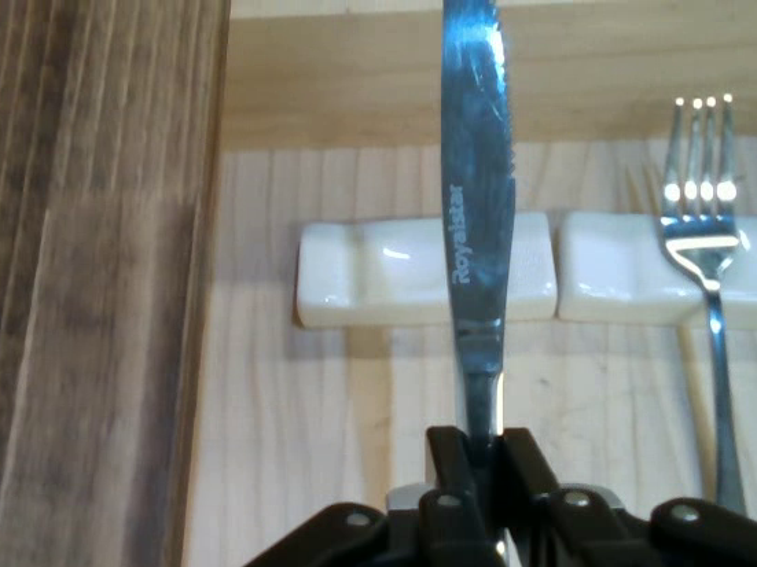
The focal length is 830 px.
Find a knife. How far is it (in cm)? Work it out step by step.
Location: (476, 126)
Opposite edges: (444, 233), (511, 231)
Size in pixels = sqrt((511 - 444)^2 + (233 - 231)^2) = 67 px
Physical size ≈ 1.3 cm
Distance from the camera = focal length * physical size / size in pixels = 830 * 1.3 / 67 = 16.1 cm
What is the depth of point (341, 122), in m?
0.363
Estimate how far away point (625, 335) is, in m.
0.340
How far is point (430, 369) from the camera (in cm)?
34.5
